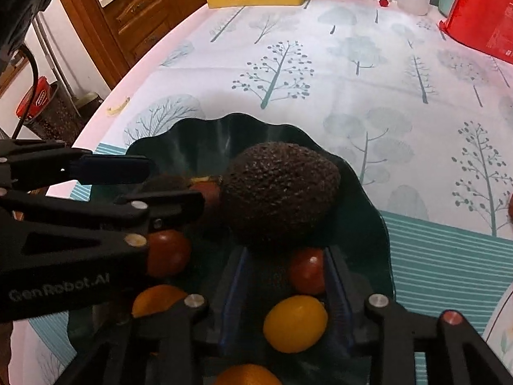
> Measure how far the dark green wavy plate at [209, 135] and the yellow kumquat at [296, 323] are from each other. (in m) Number only.
0.150
> I need the width of the large avocado at [279, 194]. (in m) Number only.
0.066
> Work out how far the large avocado at [279, 194] is from the red tomato at [307, 271]. (in m) Number only.
0.047
